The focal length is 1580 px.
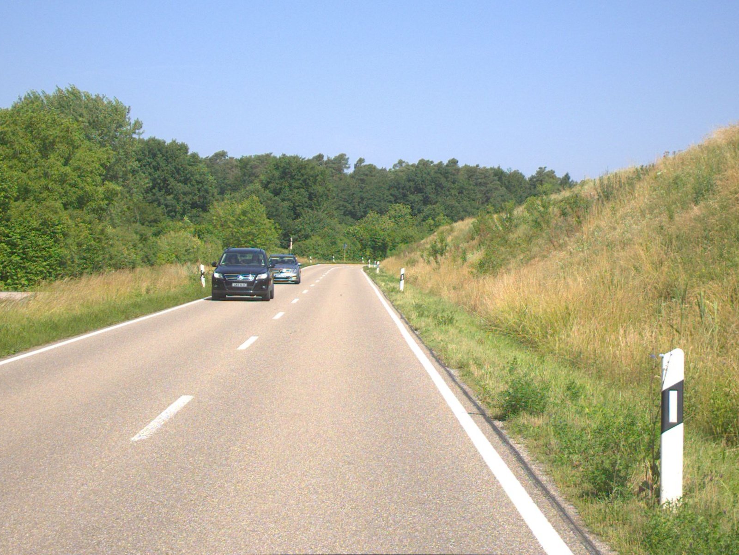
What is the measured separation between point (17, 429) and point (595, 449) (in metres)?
4.77

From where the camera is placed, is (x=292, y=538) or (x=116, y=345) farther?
(x=116, y=345)

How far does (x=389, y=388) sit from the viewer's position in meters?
17.3

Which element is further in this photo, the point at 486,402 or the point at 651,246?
the point at 651,246

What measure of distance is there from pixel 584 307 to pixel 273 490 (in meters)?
16.7

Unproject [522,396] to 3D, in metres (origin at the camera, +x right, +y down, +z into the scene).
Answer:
(1.41, 1.09, 14.58)

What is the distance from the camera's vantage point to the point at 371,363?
2098cm

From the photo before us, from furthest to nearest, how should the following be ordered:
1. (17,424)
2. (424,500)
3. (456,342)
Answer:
1. (456,342)
2. (17,424)
3. (424,500)

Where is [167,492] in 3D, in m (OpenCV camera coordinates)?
(-1.26, 1.33, 9.91)

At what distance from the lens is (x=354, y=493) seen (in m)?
9.96

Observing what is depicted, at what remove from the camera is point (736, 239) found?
1075 inches

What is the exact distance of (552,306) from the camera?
2580cm

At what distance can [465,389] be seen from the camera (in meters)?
17.4

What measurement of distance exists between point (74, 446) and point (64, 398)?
3.73 m

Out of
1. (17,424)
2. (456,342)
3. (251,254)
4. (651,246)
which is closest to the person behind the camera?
(17,424)

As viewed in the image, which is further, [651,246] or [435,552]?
[651,246]

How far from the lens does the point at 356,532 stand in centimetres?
860

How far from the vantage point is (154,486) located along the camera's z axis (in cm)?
1015

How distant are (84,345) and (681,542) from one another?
17188 millimetres

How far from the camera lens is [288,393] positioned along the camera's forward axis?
55.1 feet

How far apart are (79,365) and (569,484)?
413 inches

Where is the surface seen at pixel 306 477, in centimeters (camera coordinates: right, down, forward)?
(-42, 133, 1058)

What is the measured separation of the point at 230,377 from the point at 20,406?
4216mm
